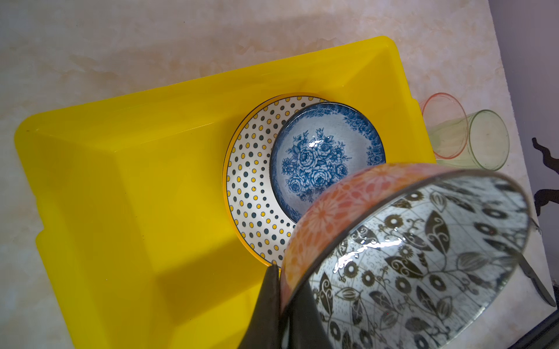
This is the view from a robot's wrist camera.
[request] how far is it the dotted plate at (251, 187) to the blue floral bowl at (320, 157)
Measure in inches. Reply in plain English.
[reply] As the crow flies, the dotted plate at (251, 187) to the blue floral bowl at (320, 157) is 3.6 in.
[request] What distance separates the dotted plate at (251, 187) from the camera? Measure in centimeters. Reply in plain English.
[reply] The dotted plate at (251, 187) sits 24.4 cm from the camera.
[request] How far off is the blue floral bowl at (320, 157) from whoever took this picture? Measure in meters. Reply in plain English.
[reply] The z-distance from the camera to the blue floral bowl at (320, 157) is 0.234 m.
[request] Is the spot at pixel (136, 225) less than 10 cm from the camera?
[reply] No
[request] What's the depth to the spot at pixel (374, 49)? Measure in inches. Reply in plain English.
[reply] The spot at pixel (374, 49) lies at roughly 9.1 in from the camera.
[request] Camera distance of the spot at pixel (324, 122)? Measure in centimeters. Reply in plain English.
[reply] The spot at pixel (324, 122) has a depth from the camera of 21.2 cm.
